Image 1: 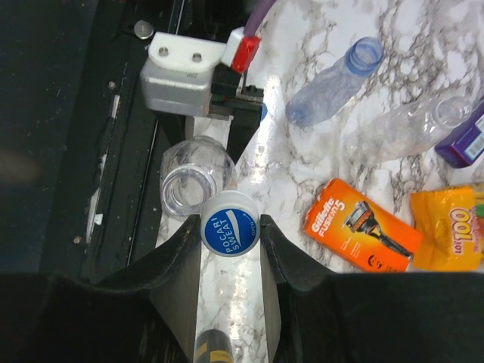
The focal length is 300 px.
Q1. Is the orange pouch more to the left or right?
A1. right

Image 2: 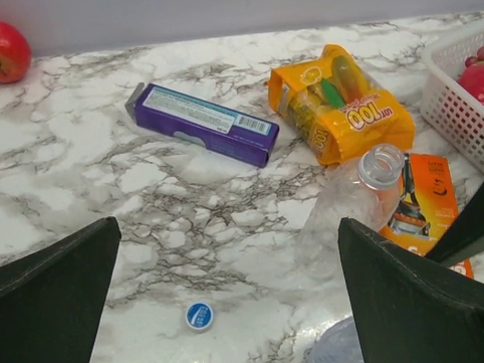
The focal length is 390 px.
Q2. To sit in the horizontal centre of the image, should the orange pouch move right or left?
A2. left

